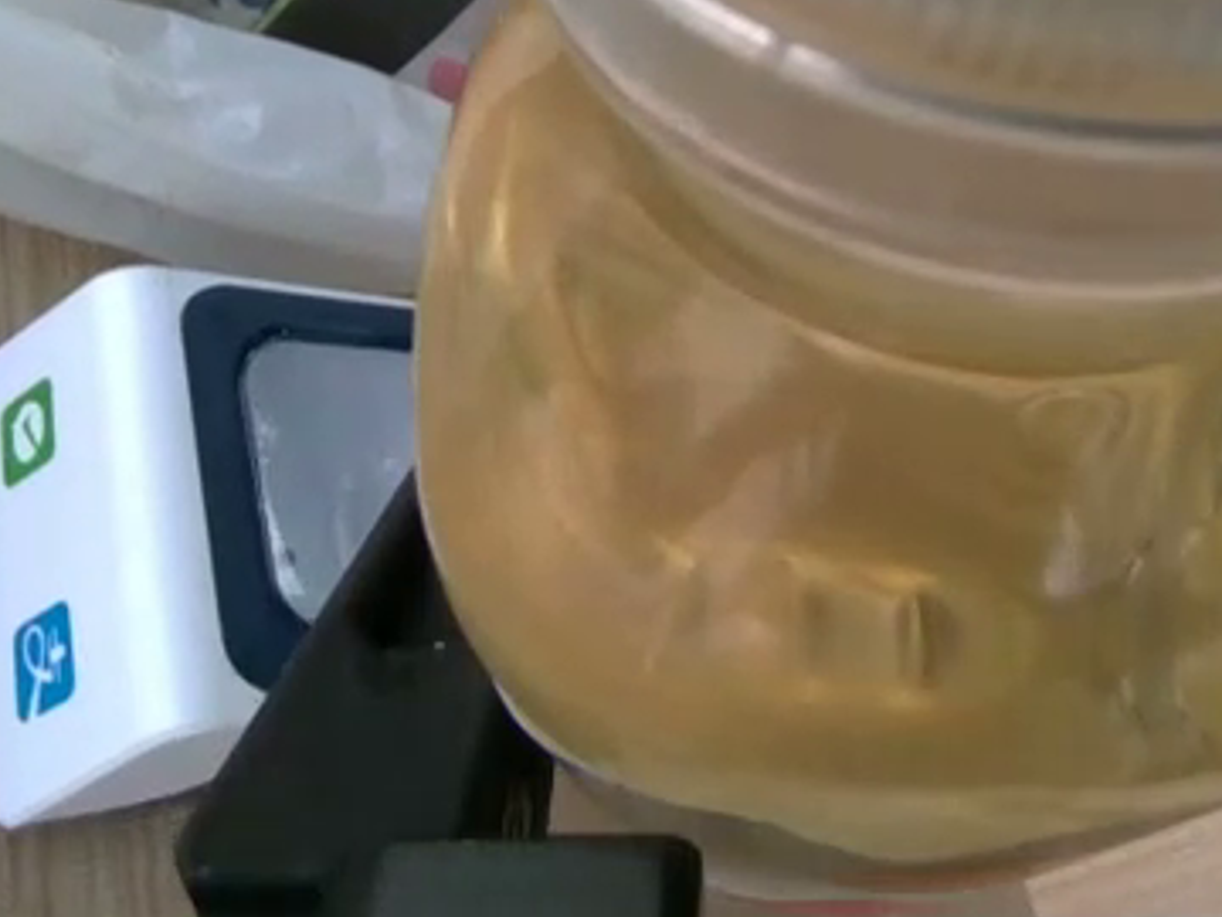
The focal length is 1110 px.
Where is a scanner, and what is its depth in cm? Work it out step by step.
Location: (164, 568)
Edges: (188, 273), (188, 789)
Apparent size = 789 − 273 = 516 px
True size ≈ 9.9 cm
Distance = focal length × true size ÷ apparent size = 1110 × 9.9 ÷ 516 = 21.3 cm
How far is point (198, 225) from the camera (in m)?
0.26
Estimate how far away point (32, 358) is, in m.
0.22
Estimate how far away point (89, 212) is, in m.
0.25
